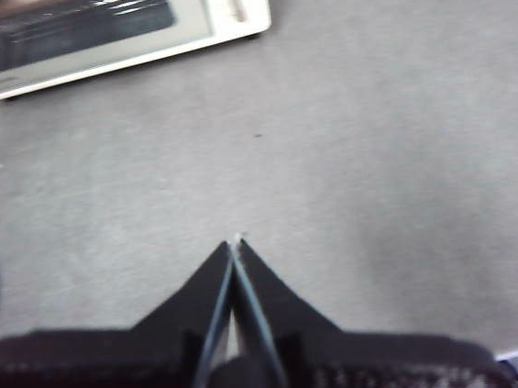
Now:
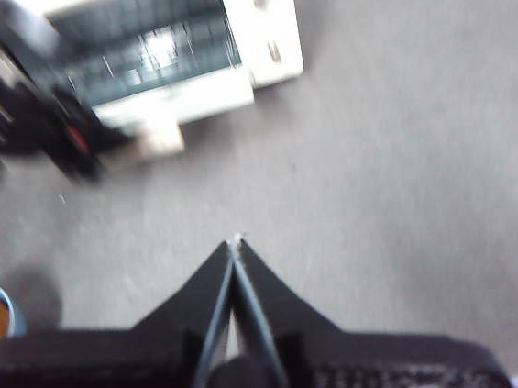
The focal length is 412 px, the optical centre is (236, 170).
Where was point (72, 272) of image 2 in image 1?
[10, 249]
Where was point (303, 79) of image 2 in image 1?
[268, 35]
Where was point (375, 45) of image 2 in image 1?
[347, 3]
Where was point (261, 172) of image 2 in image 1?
[223, 140]
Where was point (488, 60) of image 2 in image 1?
[463, 24]
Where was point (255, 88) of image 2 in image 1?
[216, 44]
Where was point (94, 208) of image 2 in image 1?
[35, 177]
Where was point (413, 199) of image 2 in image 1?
[381, 171]
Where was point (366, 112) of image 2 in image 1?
[336, 76]
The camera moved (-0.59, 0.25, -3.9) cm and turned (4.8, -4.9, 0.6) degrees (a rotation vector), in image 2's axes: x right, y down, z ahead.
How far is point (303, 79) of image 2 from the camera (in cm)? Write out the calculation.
Same point in image 1: (268, 35)
Lens distortion: small
With the camera's turn undone = (268, 35) rotated by (-4.8, 4.9, -0.6) degrees = (301, 71)
Disparity in y = 71 - 79 = -8 px, too small to triangulate
Depth ≈ 55.8 cm
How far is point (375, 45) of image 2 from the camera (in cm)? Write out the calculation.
Same point in image 1: (347, 3)
Lens distortion: small
With the camera's turn undone = (347, 3) rotated by (-4.8, 4.9, -0.6) degrees = (380, 37)
Disparity in y = 37 - 45 = -8 px, too small to triangulate
Depth ≈ 56.3 cm
